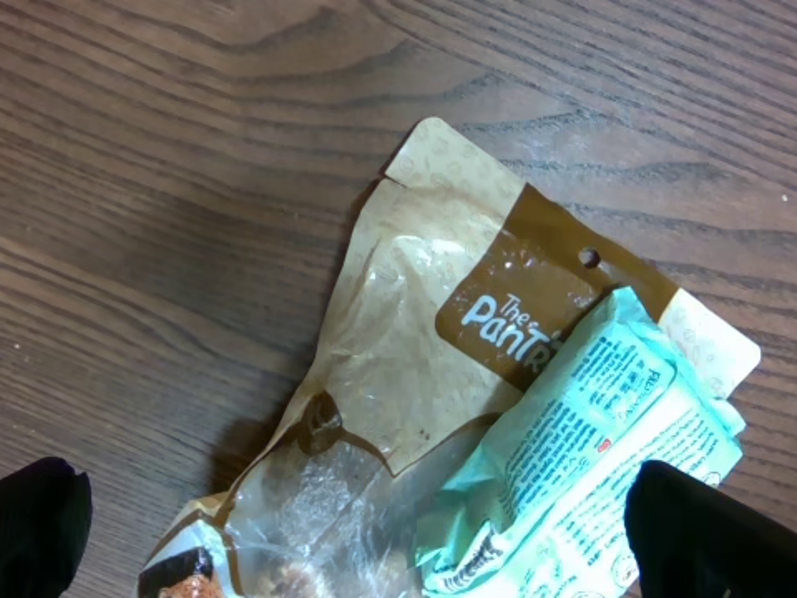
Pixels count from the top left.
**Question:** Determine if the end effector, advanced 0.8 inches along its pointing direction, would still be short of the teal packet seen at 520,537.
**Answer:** yes

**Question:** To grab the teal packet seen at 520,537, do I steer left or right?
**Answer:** It's right for the teal packet seen at 520,537.

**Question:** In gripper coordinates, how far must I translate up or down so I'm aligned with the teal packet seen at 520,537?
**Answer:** Shift 2.8 inches down.

